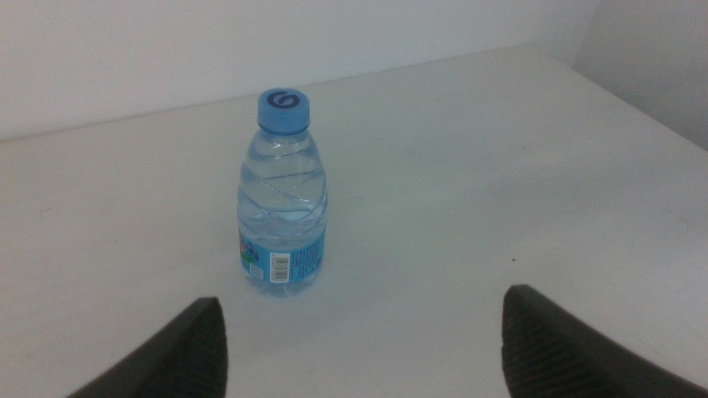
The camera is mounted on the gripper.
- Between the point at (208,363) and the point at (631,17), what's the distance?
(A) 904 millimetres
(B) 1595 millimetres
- (A)
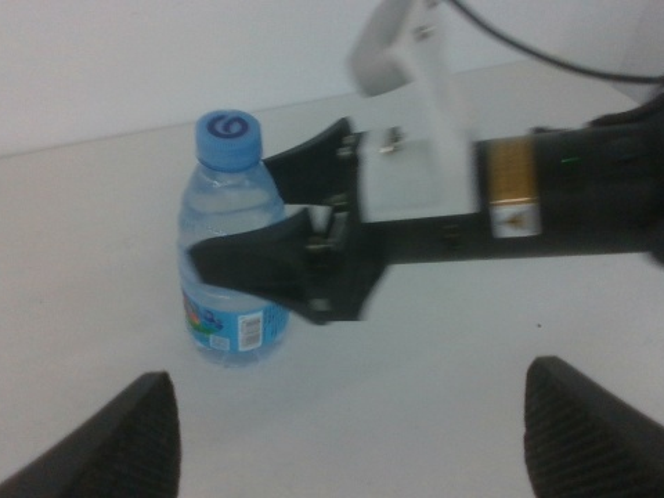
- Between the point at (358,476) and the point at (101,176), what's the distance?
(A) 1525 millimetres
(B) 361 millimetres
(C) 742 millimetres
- (B)
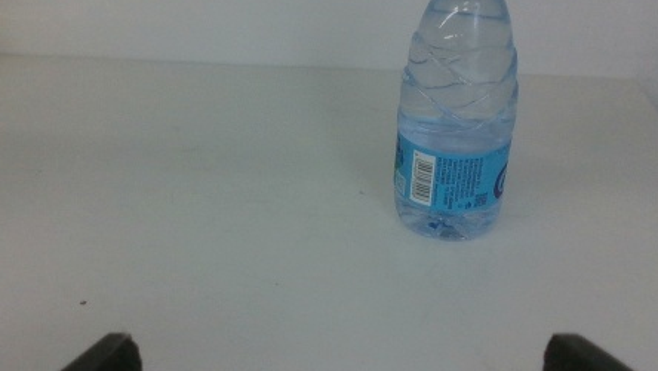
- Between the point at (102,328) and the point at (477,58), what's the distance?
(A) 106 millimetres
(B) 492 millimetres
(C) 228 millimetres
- (C)
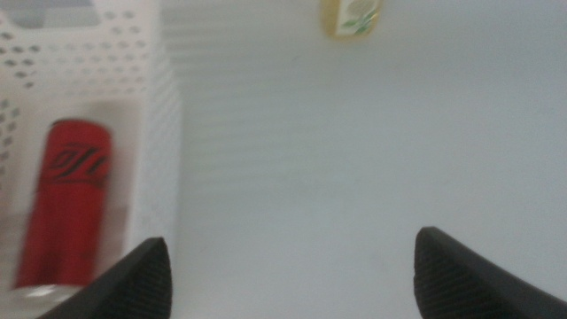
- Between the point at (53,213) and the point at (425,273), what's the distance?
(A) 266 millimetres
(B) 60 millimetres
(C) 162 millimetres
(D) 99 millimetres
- (A)
